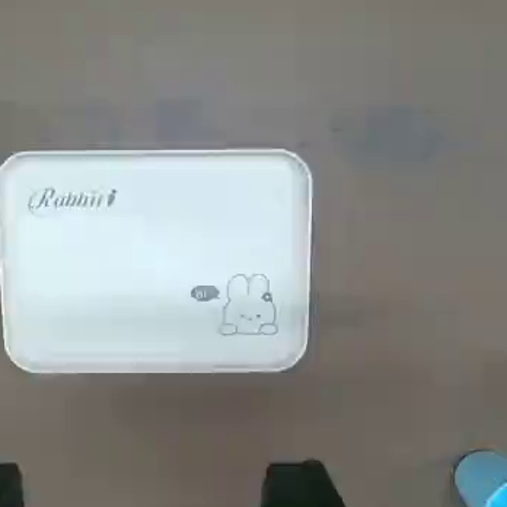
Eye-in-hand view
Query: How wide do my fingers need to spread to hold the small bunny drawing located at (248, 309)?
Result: 4.7 centimeters.
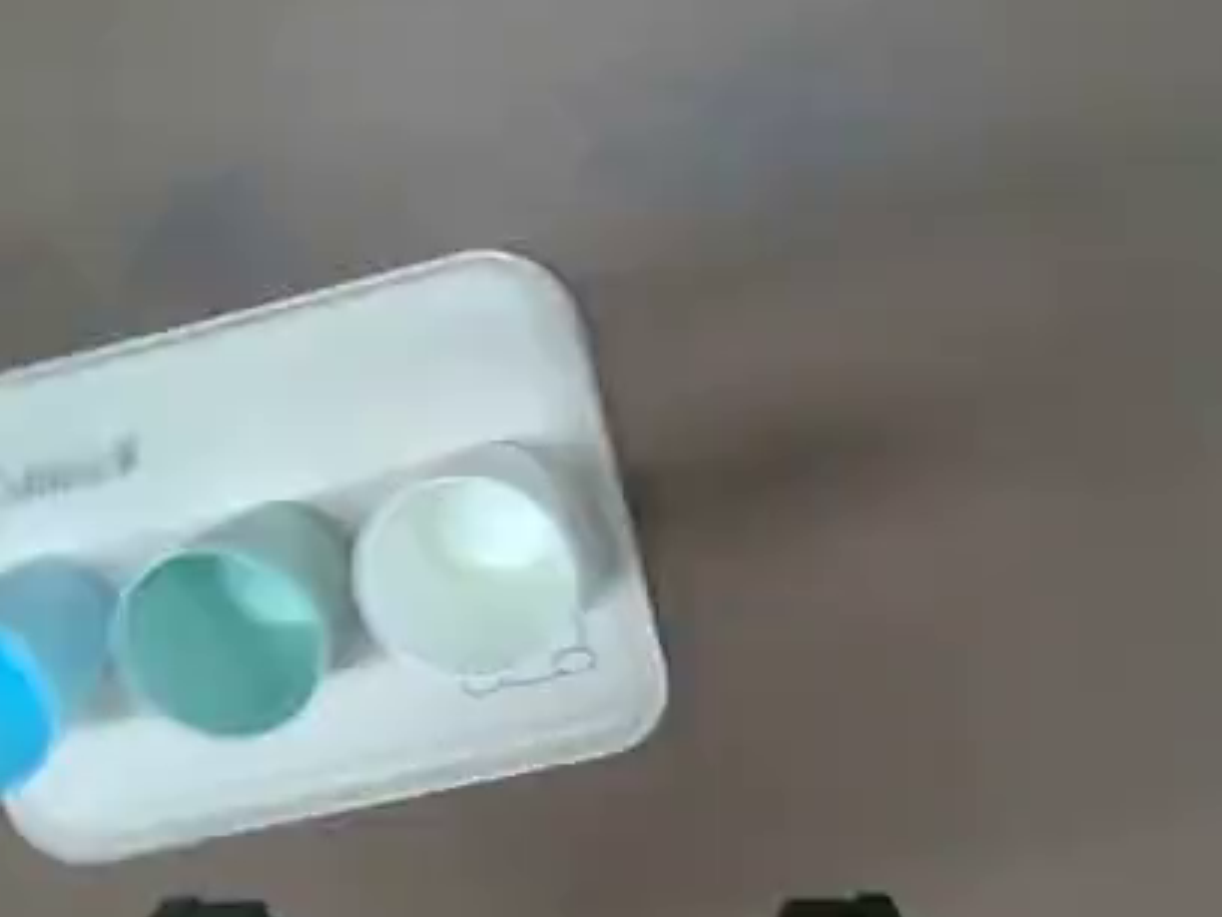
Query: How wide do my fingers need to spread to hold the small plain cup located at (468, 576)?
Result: 9.1 centimeters.
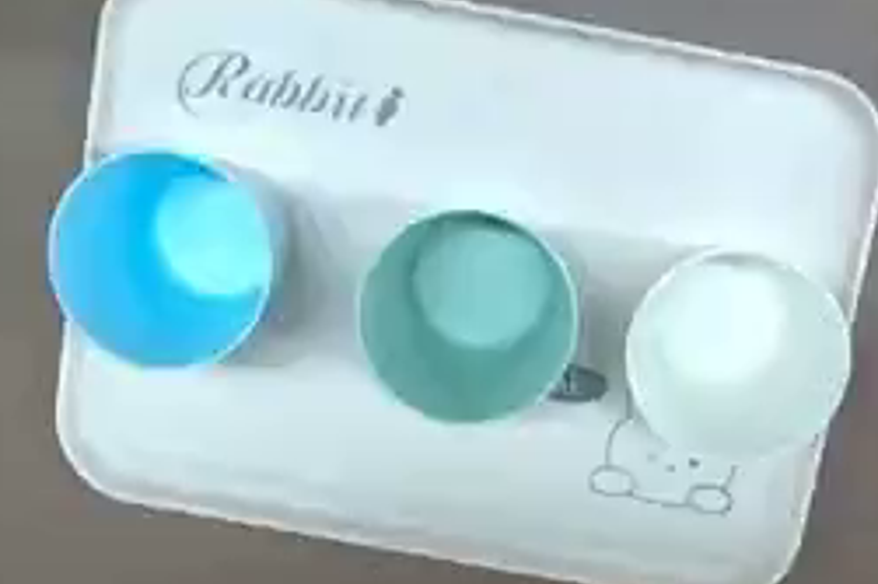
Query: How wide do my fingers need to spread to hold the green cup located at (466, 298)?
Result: 8.1 centimeters.
